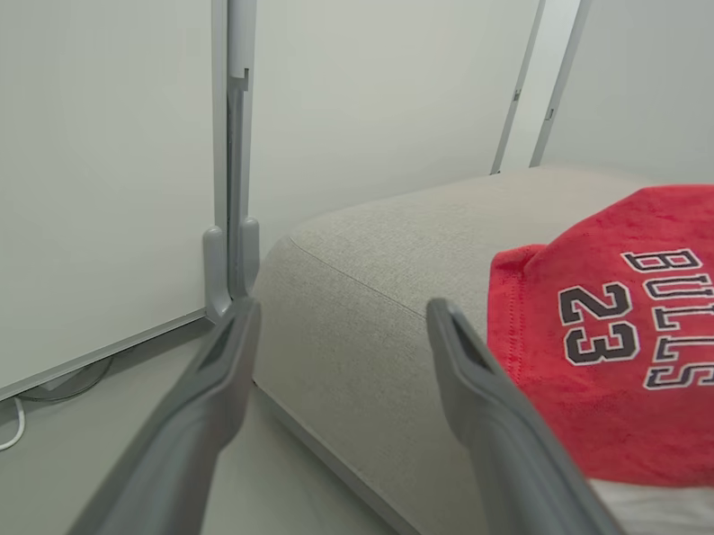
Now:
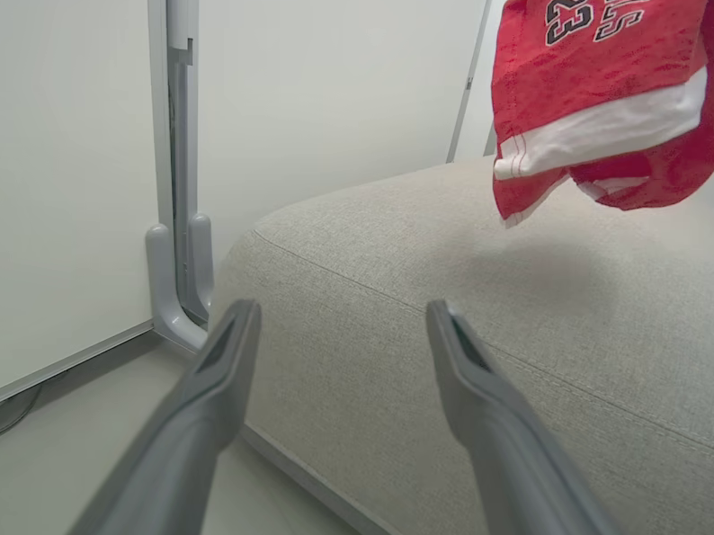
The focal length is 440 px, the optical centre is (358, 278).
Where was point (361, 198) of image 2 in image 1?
[384, 211]
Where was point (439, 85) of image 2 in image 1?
[485, 99]
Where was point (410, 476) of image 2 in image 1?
[400, 452]
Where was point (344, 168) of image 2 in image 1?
[386, 178]
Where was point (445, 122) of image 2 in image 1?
[491, 134]
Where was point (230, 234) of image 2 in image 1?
[271, 238]
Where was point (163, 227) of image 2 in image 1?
[218, 229]
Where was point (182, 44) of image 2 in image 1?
[240, 73]
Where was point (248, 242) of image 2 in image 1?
[283, 246]
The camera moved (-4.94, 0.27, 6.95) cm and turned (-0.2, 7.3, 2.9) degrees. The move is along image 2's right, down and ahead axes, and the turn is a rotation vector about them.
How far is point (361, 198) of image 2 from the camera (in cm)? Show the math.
Same point in image 1: (384, 211)
Lens distortion: small
Corrected for the turn = (384, 211) rotated by (0.2, -7.3, -2.9) degrees = (324, 210)
Parallax in x = 324 - 361 = -37 px
Pixels from centre = 324 - 358 = -34 px
Depth = (focal length * move right - pixels from centre * move ahead) / parallax = (440 * (-4.94) - (-34) * 6.95) / (-37) = (-2173.6 - (-236.3)) / (-37) = -1937.3 / (-37) = 52.4 cm
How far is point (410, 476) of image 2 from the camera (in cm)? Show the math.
Same point in image 1: (400, 452)
Lens distortion: small
Corrected for the turn = (400, 452) rotated by (0.2, -7.3, -2.9) degrees = (352, 448)
Parallax in x = 352 - 410 = -58 px
Pixels from centre = 352 - 358 = -6 px
Depth = (focal length * move right - pixels from centre * move ahead) / parallax = (440 * (-4.94) - (-6) * 6.95) / (-58) = (-2173.6 - (-41.7)) / (-58) = -2131.9 / (-58) = 36.8 cm
